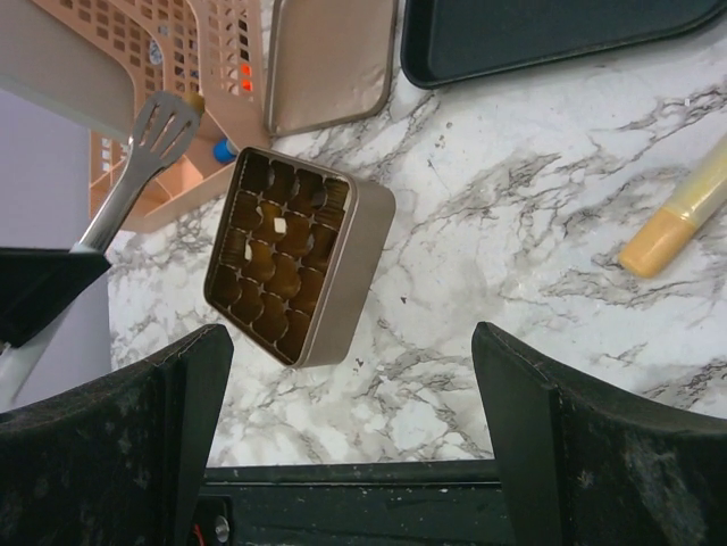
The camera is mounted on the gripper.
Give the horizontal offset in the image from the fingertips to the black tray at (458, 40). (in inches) Right: 3.4 in.
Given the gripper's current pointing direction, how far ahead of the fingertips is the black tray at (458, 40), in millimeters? 319 mm.
